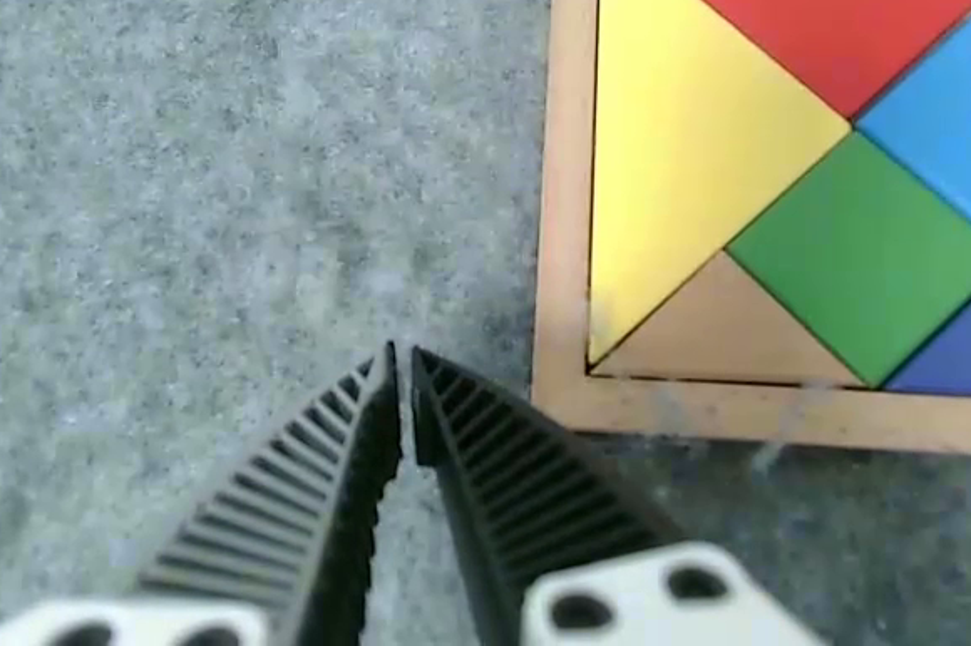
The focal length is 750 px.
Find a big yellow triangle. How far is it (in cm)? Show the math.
Location: (708, 128)
Endpoints: (596, 143), (825, 151)
Span in the image = sqrt((825 - 596)^2 + (151 - 143)^2) = 229 px
Real span ≈ 4.4 cm
Depth = focal length * real span / span in the image = 750 * 4.4 / 229 = 14.4 cm
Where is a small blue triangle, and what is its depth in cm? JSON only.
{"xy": [931, 119], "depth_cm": 14.7}
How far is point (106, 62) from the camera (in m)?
0.185
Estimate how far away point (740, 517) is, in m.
0.140
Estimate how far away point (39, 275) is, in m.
0.172
